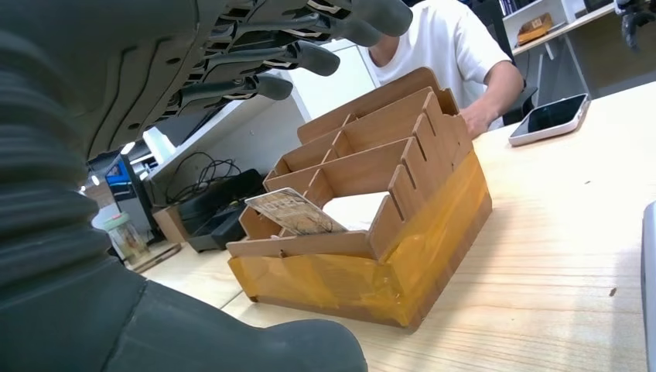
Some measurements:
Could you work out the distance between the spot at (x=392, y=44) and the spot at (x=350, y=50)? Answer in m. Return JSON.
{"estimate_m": 0.388}
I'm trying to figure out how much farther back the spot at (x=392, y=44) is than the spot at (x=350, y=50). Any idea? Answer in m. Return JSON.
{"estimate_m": 0.329}
